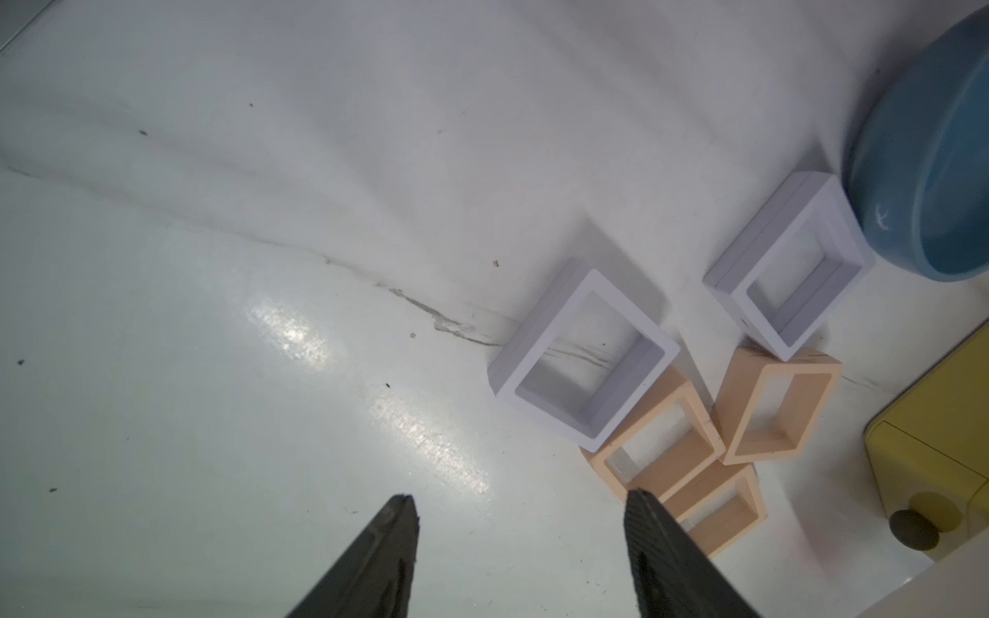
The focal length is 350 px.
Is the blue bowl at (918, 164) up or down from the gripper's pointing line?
up
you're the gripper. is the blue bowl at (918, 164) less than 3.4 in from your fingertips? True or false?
false
